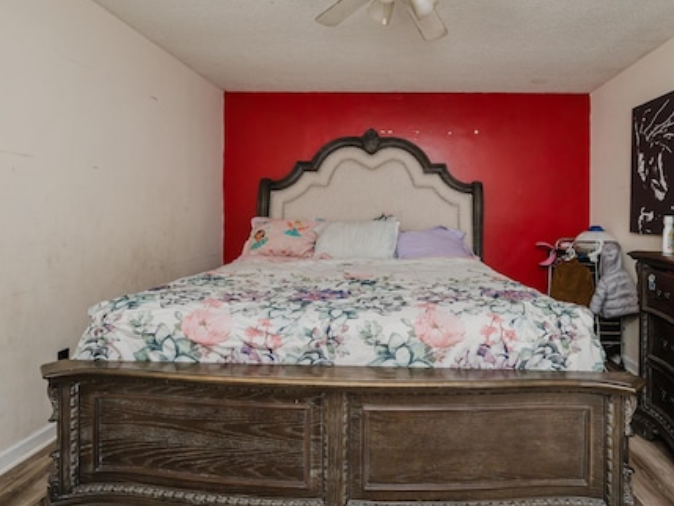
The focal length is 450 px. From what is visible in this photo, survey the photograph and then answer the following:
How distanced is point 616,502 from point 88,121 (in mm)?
3068

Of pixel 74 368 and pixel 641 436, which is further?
pixel 641 436

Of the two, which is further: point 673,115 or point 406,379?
point 673,115

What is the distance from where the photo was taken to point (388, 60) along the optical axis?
3.28 metres

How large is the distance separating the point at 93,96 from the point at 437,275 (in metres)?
2.23

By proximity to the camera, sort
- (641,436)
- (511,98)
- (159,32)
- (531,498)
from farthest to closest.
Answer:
(511,98) → (159,32) → (641,436) → (531,498)

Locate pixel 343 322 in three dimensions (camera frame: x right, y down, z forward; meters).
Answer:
(0.03, 0.26, 1.72)

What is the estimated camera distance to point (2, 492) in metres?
2.10

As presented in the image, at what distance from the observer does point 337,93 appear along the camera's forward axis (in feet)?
13.7

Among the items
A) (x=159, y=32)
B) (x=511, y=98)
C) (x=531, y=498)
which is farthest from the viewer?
(x=511, y=98)

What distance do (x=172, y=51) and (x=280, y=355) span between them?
8.69 feet

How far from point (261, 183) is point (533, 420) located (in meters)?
3.31

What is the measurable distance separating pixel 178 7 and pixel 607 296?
3.42 meters

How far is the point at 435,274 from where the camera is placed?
2.67 m

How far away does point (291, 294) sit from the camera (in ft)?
6.78

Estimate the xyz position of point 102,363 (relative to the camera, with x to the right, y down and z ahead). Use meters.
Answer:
(-0.85, 0.40, 1.79)

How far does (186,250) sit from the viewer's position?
3791 millimetres

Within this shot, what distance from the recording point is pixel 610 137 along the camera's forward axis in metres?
3.58

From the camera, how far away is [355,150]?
13.6ft

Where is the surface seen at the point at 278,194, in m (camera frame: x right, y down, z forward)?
(-0.52, -0.56, 4.28)

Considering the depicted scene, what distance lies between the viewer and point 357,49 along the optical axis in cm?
310

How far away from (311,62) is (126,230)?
1771 mm

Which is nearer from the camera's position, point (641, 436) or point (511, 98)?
point (641, 436)
